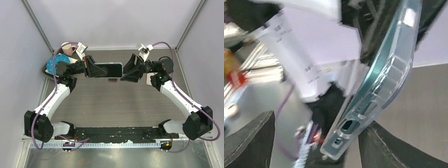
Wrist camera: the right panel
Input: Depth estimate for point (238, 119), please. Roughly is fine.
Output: roughly 84 centimeters
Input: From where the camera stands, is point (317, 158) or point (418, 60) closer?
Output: point (317, 158)
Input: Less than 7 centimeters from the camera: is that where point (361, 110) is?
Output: no
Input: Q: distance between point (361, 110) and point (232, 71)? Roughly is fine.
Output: roughly 94 centimeters
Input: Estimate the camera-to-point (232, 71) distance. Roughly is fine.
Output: roughly 96 centimeters
